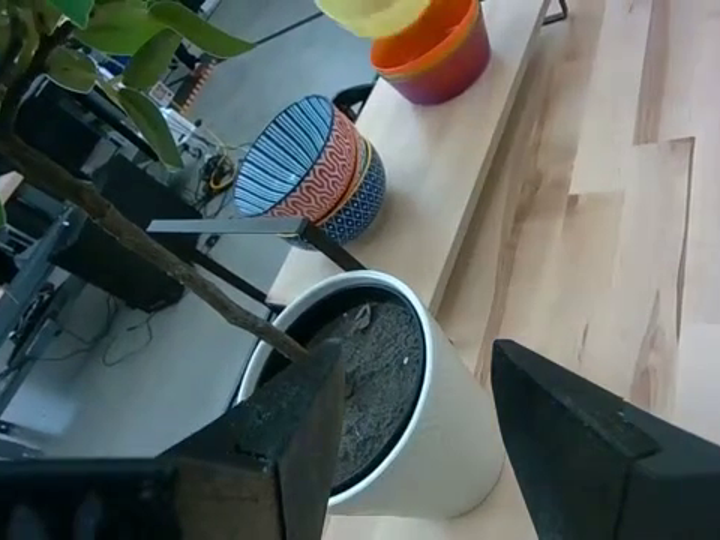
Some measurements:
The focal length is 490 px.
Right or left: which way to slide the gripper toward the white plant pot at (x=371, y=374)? left
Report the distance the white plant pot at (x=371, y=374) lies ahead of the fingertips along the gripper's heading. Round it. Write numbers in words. fourteen centimetres
